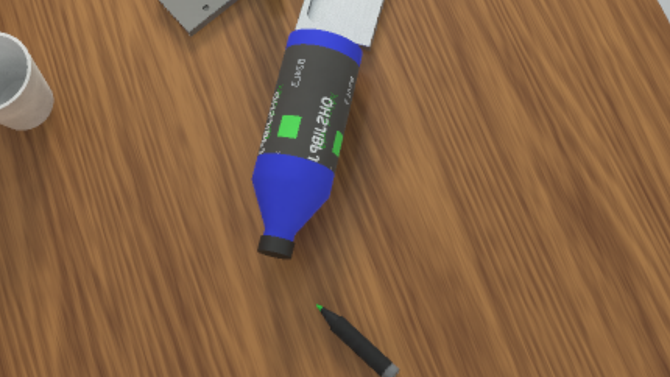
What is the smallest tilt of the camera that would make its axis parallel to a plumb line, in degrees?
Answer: Approx. 16°
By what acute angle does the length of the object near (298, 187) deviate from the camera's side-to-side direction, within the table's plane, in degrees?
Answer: Approx. 77°
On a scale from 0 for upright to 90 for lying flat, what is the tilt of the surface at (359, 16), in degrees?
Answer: Approx. 90°
